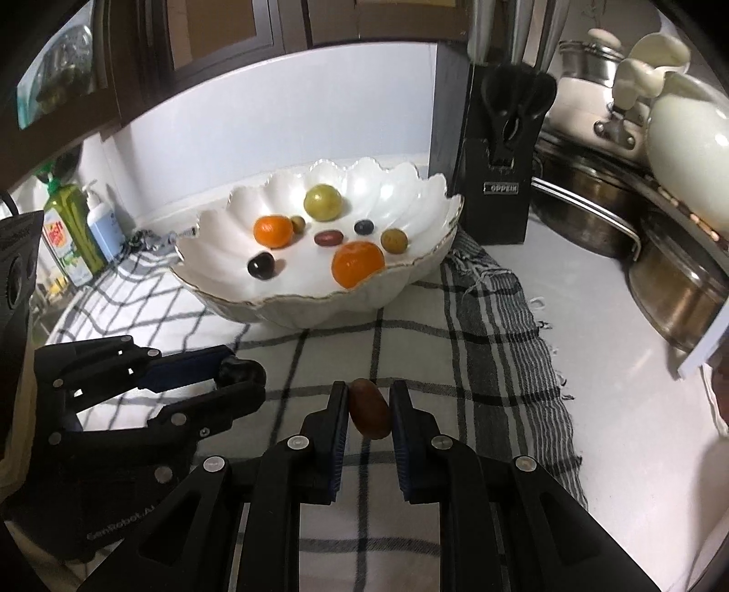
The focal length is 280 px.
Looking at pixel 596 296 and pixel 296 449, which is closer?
pixel 296 449

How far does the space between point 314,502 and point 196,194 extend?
0.509 meters

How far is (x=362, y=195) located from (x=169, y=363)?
299 millimetres

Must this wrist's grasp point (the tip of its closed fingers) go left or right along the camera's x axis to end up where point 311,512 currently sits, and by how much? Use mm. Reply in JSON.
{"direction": "left", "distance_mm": 34}

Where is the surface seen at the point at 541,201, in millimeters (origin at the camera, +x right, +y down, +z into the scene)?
(239, -155, 315)

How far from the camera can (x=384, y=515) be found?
12.5 cm

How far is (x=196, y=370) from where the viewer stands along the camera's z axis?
0.423ft

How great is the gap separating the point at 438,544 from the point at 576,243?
365mm

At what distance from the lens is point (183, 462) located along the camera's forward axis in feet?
0.256

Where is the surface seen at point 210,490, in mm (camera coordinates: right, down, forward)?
(-42, 47, 54)

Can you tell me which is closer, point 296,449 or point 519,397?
point 296,449

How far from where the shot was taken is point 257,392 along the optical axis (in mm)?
128

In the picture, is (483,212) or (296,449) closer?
(296,449)

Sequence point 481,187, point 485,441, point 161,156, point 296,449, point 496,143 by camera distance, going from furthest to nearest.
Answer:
1. point 161,156
2. point 481,187
3. point 496,143
4. point 485,441
5. point 296,449

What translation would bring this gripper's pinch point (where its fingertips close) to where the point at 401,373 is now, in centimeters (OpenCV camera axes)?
(2.1, 0.5, 6.1)

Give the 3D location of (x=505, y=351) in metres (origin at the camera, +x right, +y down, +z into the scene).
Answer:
(0.102, 0.029, 0.191)

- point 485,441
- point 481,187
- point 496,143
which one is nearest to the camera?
point 485,441

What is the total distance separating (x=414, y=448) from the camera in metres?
0.079

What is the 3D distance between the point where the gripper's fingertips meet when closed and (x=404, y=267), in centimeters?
7.8

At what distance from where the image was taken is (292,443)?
0.078m

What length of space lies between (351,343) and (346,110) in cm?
34.0

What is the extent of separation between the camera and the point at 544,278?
0.814 ft

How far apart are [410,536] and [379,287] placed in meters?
0.147

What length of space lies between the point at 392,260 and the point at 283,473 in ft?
0.748

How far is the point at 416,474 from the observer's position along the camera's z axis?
0.071 meters

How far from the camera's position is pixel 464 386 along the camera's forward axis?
177 millimetres

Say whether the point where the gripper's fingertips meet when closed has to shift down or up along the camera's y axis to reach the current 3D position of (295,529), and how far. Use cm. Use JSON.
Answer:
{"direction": "down", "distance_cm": 1.7}
